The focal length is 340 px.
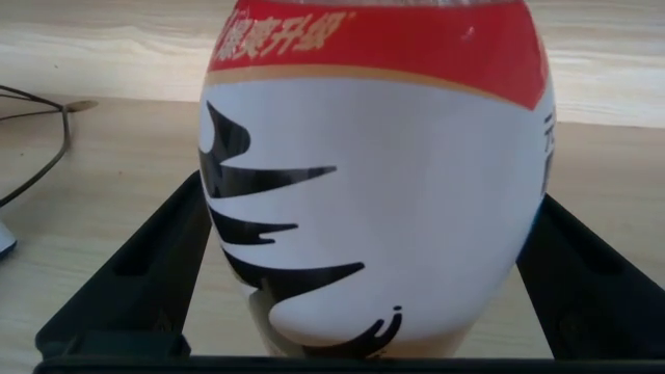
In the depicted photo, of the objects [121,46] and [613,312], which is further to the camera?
[121,46]

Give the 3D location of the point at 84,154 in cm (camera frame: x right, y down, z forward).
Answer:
(-27.0, -3.8, 37.6)

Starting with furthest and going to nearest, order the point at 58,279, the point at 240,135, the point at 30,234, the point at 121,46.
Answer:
the point at 121,46 → the point at 30,234 → the point at 58,279 → the point at 240,135

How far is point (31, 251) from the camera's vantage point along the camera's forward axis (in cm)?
25.4

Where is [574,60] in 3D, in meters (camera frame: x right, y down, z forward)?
(0.263, -0.138, 0.366)

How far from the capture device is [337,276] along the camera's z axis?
0.211ft

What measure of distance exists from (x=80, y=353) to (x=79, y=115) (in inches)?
20.42

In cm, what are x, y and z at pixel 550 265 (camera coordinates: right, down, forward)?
(5.5, 1.9, 8.6)

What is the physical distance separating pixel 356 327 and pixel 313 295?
0.47 inches

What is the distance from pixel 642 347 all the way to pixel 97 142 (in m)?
0.476

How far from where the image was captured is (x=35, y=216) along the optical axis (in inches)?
11.36

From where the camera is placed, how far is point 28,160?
0.366 metres

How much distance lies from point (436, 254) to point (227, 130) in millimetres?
44

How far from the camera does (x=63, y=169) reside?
0.350 m

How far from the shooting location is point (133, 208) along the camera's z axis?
0.963 ft

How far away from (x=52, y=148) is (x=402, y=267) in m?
0.464

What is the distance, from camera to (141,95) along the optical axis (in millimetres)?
503

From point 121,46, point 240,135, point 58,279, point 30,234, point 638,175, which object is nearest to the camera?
point 240,135

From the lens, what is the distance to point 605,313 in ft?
0.223

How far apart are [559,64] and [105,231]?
0.471 meters

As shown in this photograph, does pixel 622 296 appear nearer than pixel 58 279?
Yes

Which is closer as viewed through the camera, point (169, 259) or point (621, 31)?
point (169, 259)

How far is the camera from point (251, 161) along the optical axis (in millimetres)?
60
